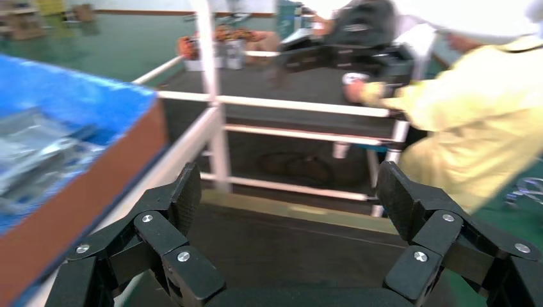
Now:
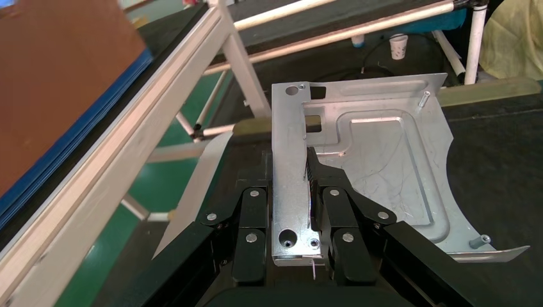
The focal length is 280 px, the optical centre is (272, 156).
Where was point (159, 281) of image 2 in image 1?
on the gripper
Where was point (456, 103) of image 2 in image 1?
[351, 226]
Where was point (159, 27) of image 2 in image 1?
[169, 111]
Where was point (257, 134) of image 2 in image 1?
[215, 206]
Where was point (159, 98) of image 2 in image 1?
[162, 178]
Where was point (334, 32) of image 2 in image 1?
[294, 130]
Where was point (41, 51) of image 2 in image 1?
[120, 158]
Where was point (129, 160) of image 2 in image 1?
hidden
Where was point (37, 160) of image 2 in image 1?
[93, 220]
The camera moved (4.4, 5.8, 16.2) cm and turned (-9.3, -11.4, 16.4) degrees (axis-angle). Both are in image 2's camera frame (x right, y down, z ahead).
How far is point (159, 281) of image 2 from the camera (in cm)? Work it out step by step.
In image 1: it moves with the camera, so can't triangulate
Depth by eye ~ 8.0 cm
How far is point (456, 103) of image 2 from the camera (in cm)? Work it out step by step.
In image 1: (351, 226)
Lens distortion: small
Corrected for the turn = (351, 226) rotated by (9.3, 11.4, -16.4) degrees = (424, 149)
Disparity in y = 149 - 103 = 46 px
Pixels from centre = 149 - 156 = -7 px
Depth = (focal length * move down - pixels from centre * move ahead) / disparity = (280 * 5.8 - (-7) * 16.2) / 46 = (1624 - (-113.4)) / 46 = 1737.4 / 46 = 37.8 cm
